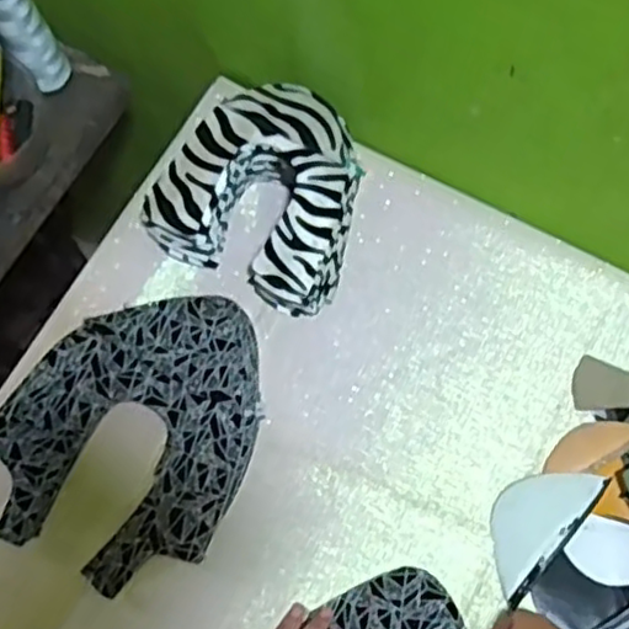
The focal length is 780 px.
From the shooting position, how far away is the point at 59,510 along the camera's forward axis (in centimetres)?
63.0

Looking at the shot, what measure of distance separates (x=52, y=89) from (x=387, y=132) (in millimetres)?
319

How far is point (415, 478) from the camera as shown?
2.074 feet

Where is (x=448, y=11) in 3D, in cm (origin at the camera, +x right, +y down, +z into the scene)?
(9.5, -20.7, 56.1)

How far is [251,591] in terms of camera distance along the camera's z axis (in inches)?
23.89

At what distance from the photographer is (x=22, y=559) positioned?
2.029ft

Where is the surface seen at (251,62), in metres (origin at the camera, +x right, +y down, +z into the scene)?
(-0.053, -0.223, 0.738)

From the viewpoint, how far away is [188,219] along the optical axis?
0.67 metres

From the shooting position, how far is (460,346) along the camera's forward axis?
0.67m

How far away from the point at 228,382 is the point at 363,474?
0.13m

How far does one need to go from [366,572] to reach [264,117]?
1.258 feet

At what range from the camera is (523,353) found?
0.67 meters

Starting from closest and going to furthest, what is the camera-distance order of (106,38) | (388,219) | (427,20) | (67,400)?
1. (427,20)
2. (67,400)
3. (388,219)
4. (106,38)

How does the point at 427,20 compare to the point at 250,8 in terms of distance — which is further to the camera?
the point at 250,8

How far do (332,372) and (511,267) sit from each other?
0.18 metres

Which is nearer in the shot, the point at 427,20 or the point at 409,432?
the point at 427,20

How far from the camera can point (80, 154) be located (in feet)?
2.59

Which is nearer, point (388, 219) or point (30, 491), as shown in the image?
point (30, 491)

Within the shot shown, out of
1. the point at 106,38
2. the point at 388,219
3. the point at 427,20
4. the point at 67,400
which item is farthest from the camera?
the point at 106,38

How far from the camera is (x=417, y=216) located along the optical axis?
0.71 m

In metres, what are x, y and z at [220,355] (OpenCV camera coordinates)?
(-0.074, 0.035, 0.646)

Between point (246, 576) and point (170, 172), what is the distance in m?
0.34

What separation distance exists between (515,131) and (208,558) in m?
0.41
